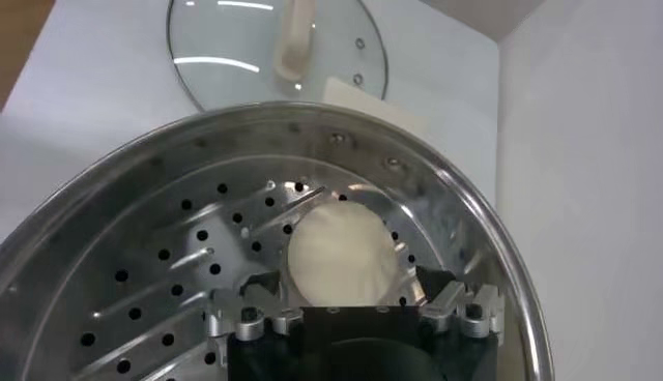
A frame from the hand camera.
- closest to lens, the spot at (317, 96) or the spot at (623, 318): spot at (623, 318)
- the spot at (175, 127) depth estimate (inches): 7.2
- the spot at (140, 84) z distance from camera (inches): 14.6
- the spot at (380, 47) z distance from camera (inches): 19.4
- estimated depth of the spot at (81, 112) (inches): 13.5
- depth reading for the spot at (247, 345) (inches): 5.4
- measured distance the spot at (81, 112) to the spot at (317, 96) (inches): 10.2
